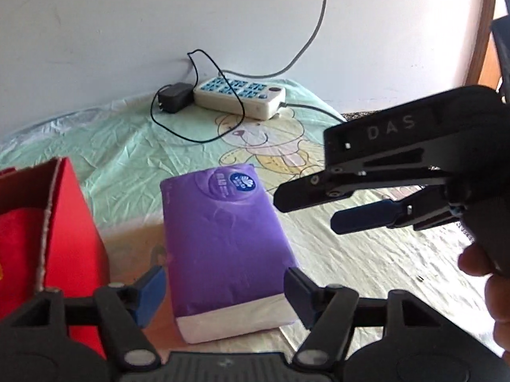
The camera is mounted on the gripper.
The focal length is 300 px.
Input: A person facing the same way as the camera: which side of the white power strip is the black adapter on for them, right or left?
Output: left
Input: A crop window is centered on the white power strip. To re-center it on the black adapter, which way should it slide, right or left?
Output: left
Input: Would the black adapter slide through a gap that the purple tissue pack only barely fits through?
Output: yes
Input: If a robot cleared objects in order of distance from the camera, farthest first, would the black adapter be cleared before the purple tissue pack?
Output: yes
Input: If they were matching objects, which would take up more pixels in this wrist-camera shot, the purple tissue pack or the black adapter?
Output: the purple tissue pack
